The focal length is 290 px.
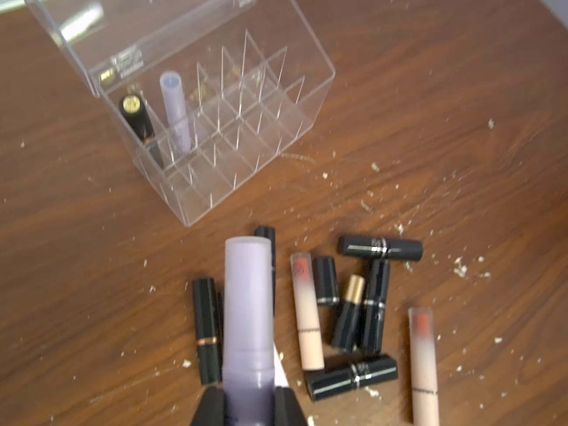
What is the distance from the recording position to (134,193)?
272mm

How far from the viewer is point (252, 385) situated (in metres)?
0.077

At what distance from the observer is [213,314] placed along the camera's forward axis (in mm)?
235

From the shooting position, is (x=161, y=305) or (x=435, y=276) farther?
(x=435, y=276)

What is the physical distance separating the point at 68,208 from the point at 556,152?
556 mm

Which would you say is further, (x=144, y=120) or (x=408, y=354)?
(x=408, y=354)

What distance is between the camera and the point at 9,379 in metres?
0.201

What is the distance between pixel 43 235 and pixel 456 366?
0.392 m

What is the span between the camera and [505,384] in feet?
0.959

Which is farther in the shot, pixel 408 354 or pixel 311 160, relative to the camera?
pixel 311 160

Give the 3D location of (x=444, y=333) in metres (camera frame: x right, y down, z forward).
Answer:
(0.147, 0.106, 0.295)

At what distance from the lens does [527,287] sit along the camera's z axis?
0.334 metres

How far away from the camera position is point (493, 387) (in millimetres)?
289

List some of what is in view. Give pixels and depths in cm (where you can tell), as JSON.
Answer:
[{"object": "black gold-topped lipstick", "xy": [138, 118]}, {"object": "frosted lavender lipstick tube", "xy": [247, 304], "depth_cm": 8.3}, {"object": "clear acrylic organizer box", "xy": [220, 155]}]

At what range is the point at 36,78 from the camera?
29.3 cm

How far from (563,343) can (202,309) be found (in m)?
0.350

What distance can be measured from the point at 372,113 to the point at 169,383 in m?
0.341

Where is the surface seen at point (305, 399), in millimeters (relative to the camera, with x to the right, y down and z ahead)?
(16, 147, 246)
